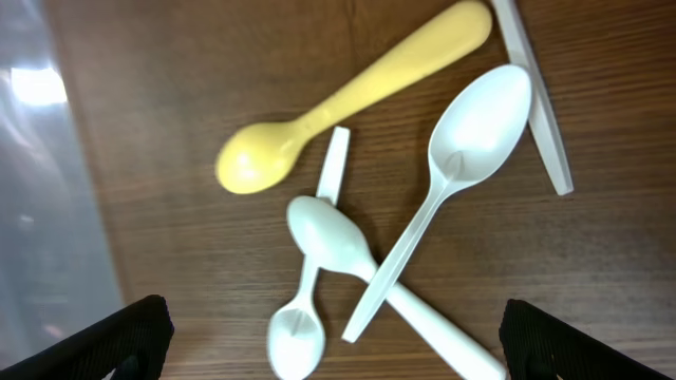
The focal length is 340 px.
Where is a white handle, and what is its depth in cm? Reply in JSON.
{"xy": [472, 362], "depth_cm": 19.3}
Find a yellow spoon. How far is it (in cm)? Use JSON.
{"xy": [259, 153], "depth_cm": 17.9}
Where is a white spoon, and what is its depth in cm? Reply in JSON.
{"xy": [477, 132], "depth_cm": 16.4}
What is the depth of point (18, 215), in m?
0.22
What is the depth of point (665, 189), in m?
0.17
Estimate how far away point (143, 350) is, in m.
0.08
